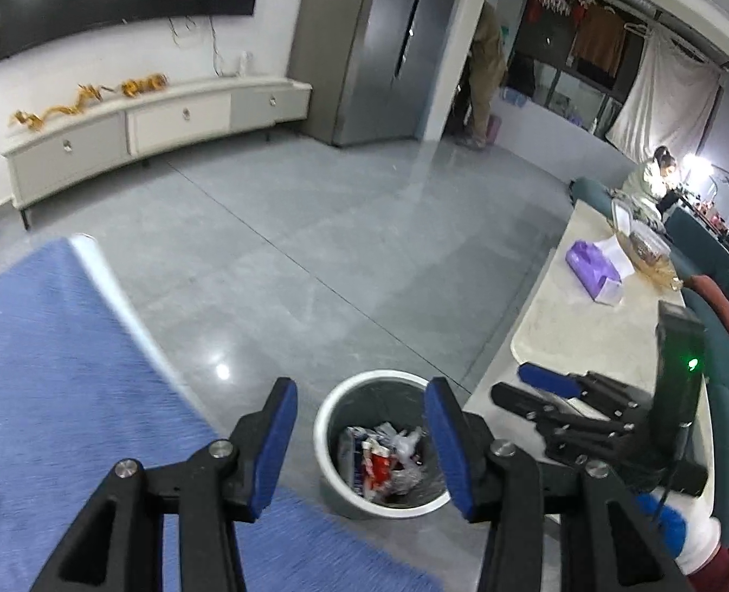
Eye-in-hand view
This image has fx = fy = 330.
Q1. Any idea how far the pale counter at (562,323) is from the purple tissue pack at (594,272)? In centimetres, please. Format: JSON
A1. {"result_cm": 20.7}

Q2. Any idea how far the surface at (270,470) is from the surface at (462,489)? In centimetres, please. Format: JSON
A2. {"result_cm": 5.4}

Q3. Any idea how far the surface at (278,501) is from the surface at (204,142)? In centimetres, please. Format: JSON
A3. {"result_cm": 209.9}

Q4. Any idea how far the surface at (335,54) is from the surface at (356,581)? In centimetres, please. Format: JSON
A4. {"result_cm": 221.3}

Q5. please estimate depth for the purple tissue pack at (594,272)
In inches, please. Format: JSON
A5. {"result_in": 23.6}

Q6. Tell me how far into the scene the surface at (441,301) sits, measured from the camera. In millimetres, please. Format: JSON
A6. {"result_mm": 1125}

